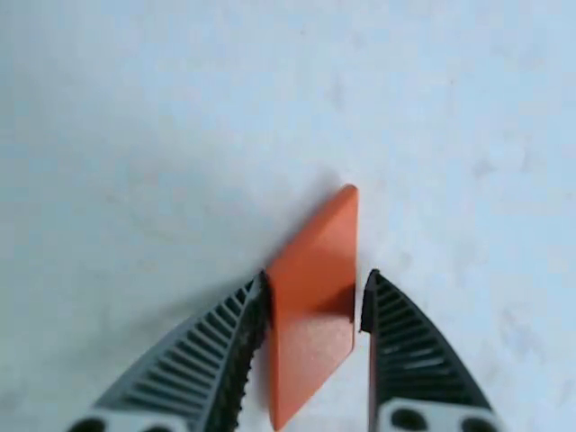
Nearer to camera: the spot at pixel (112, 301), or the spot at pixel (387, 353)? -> The spot at pixel (387, 353).
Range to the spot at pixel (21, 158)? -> 108mm.
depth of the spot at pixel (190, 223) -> 121mm.
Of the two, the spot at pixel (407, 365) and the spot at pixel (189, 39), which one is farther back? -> The spot at pixel (189, 39).
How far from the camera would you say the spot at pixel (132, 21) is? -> 108mm.
